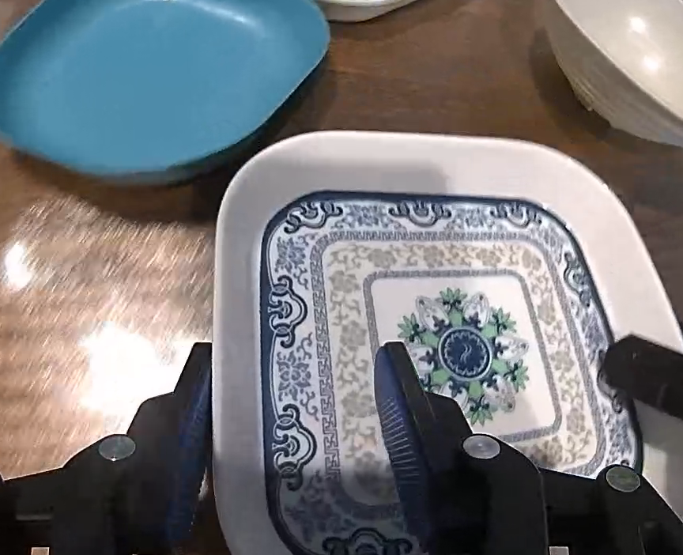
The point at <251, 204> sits 14 cm from the camera.
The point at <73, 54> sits 18 cm from the camera.
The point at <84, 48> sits 18 cm from the camera.
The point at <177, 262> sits 16 cm from the camera.
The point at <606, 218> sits 16 cm from the camera.
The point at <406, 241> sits 15 cm from the camera.
